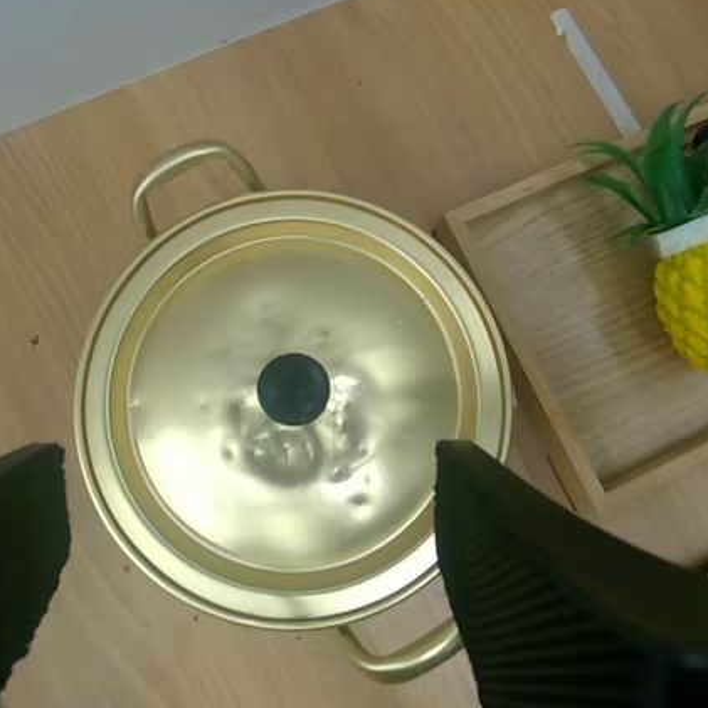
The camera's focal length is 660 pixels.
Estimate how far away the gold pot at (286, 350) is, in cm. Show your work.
Real span ≈ 17.0 cm
Edge pixels: (220, 617), (380, 209)
Span in the image = √((380 - 220)² + (617 - 209)²) = 438 px
Distance = focal length · real span / span in the image = 660 · 17.0 / 438 = 25.6 cm
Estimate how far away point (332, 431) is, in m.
0.255
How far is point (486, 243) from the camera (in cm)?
34.4
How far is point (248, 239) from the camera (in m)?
0.273
